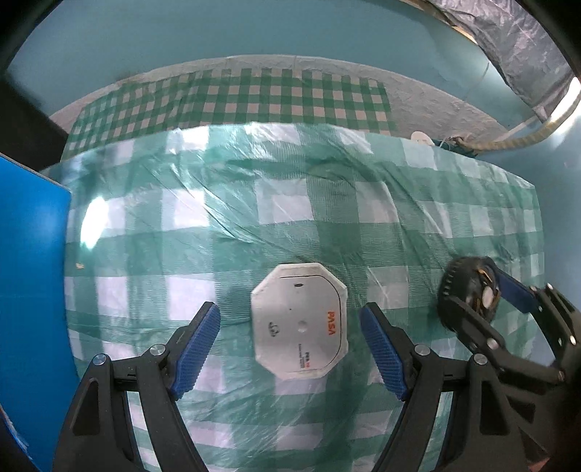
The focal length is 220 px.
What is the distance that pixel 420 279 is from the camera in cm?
14.1

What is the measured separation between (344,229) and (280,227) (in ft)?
0.136

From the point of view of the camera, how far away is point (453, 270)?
0.392ft

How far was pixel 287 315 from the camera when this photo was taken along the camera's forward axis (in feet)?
0.369

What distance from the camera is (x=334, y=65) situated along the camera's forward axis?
1.625ft

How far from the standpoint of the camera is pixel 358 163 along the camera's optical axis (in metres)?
0.146

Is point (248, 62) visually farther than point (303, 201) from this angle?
Yes

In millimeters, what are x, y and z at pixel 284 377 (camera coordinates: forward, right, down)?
(109, -2, 74)

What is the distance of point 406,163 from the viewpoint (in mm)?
151

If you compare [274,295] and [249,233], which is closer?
[274,295]

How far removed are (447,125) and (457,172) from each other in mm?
864

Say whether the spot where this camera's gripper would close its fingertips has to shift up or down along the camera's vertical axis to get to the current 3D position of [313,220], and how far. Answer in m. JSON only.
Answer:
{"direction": "up", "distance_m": 0.050}

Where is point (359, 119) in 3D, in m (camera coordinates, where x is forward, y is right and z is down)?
(0.522, 0.193, -0.344)

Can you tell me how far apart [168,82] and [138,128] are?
172 millimetres

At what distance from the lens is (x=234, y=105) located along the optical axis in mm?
499

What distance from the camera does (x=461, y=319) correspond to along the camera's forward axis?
9.9 cm

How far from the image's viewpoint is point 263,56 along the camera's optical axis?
1.540 feet

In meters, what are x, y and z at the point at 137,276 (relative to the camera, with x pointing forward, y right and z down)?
(0.126, -0.104, 0.022)

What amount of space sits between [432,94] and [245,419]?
94.4cm

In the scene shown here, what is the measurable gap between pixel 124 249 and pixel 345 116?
23.49 inches

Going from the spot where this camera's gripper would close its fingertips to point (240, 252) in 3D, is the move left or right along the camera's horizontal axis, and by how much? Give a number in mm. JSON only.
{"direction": "left", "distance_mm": 29}

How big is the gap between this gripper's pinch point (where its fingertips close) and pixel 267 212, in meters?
0.057

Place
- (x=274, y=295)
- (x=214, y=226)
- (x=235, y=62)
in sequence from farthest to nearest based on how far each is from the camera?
(x=235, y=62)
(x=214, y=226)
(x=274, y=295)

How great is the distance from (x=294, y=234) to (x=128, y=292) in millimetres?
123

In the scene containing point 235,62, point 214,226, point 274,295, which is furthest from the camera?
point 235,62

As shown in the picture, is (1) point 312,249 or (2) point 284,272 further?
(1) point 312,249

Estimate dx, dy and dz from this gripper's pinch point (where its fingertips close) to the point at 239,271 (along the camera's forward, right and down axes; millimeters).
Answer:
(2, -30, -19)
